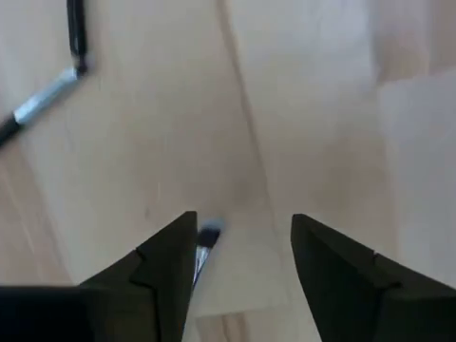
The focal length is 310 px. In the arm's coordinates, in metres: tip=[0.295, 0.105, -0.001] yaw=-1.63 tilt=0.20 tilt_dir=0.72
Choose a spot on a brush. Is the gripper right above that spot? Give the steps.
Brush: pixel (211, 228)
Where the gripper would land: (248, 215)
Gap right in the picture ≈ -0.015 m
Gap up in the picture ≈ -0.007 m
Picture right, in the arm's axes = (cos(yaw), sin(yaw)) = (cos(-1.63), sin(-1.63)) = (-0.059, -0.998)
Picture up, in the arm's axes = (-sin(yaw), cos(yaw)) = (0.998, -0.059)
Move = gap right × picture right + gap up × picture up = -0.015 × (-0.059, -0.998) + (-0.007) × (0.998, -0.059) = (-0.006, 0.015) m
Goal = tip + move = (0.295, 0.105) + (-0.006, 0.015) = (0.289, 0.120) m
Length of the move = √((-0.006)² + 0.015²) = 0.016 m
Lined up (within 0.02 m)? 0.016 < 0.02, so yes
